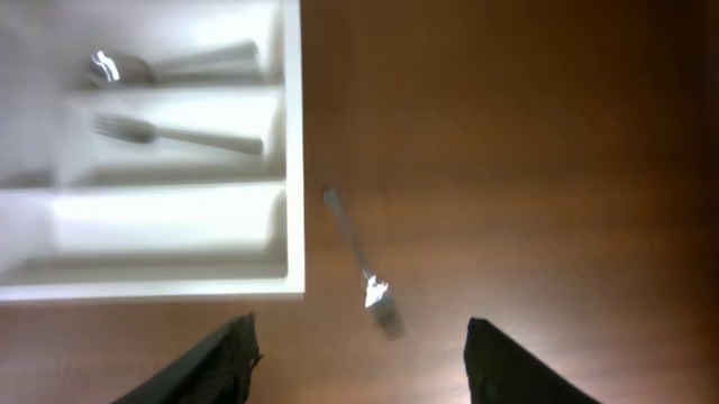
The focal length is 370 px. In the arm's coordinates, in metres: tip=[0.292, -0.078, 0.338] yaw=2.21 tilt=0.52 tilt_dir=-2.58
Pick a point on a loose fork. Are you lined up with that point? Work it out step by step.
Loose fork: at (362, 264)
Where the gripper would land: (344, 254)
Gap right in the image ≈ 0.021 m
Gap up in the image ≈ -0.011 m
Image right, in the arm's axes = (cos(yaw), sin(yaw)) = (cos(2.21), sin(2.21)) = (-0.597, 0.803)
Image up, in the arm's axes = (-sin(yaw), cos(yaw)) = (-0.803, -0.597)
Move = gap right * image right + gap up * image up = 0.021 * (-0.597, 0.803) + (-0.011) * (-0.803, -0.597) = (-0.004, 0.023) m
Target = tip + move = (0.292, -0.078) + (-0.004, 0.023) = (0.288, -0.055) m
Length of the move = sqrt((-0.004)^2 + 0.023^2) = 0.023 m
Lined up (within 0.02 m)? 0.023 >= 0.02, so no
